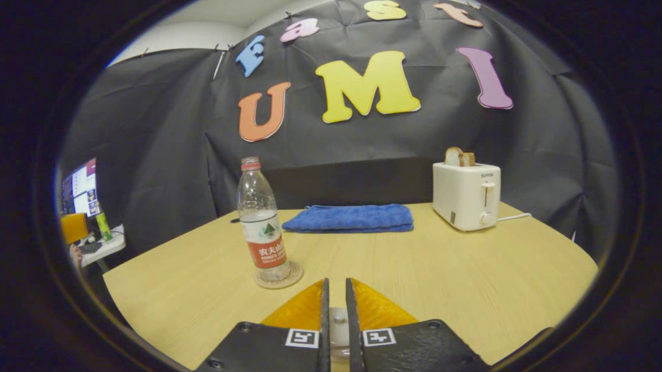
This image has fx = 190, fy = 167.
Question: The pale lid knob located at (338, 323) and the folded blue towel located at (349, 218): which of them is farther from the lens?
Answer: the folded blue towel

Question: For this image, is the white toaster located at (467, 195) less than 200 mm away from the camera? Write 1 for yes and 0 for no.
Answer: 0

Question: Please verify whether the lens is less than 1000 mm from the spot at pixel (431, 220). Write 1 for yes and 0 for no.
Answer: 1

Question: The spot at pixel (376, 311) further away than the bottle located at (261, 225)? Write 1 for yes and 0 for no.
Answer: 0

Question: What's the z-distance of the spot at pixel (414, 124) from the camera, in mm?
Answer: approx. 613 mm

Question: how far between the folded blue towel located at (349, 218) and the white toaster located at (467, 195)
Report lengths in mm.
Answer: approx. 315 mm

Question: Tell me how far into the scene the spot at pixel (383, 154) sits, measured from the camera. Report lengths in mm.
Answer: approx. 681 mm

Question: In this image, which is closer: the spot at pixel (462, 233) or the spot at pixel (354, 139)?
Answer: the spot at pixel (462, 233)

